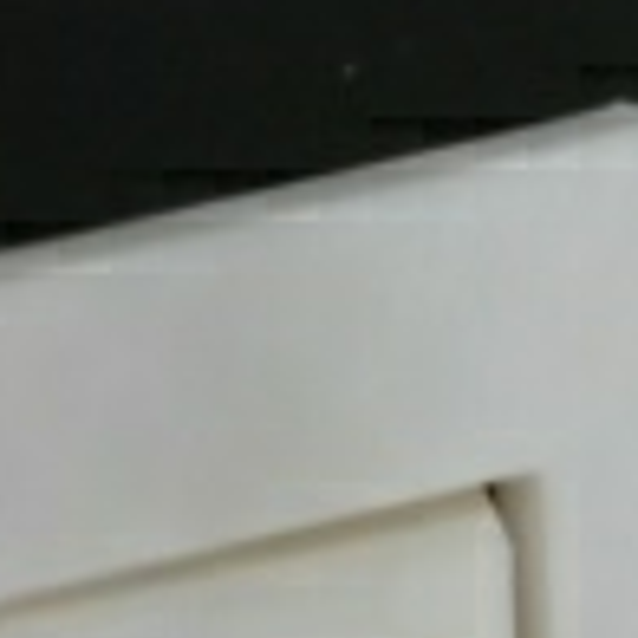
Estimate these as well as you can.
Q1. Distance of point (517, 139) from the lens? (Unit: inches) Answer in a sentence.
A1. The scene depth at point (517, 139) is 4.6in.

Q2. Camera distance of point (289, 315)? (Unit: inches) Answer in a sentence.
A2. The range from the camera to point (289, 315) is 4.5in.

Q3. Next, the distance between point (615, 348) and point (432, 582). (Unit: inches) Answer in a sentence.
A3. The vector from point (615, 348) to point (432, 582) has a length of 1.0in.

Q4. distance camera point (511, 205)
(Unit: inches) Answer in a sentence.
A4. The distance from the camera to point (511, 205) is 4.5in.

